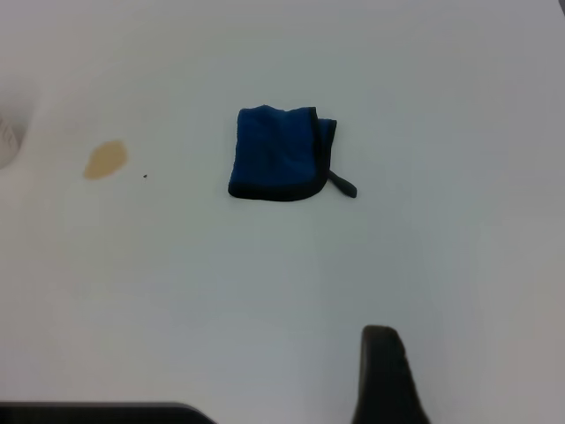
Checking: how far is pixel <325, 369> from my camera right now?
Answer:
18.5 in
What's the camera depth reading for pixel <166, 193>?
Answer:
23.0 in
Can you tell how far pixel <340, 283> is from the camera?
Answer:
20.3 in
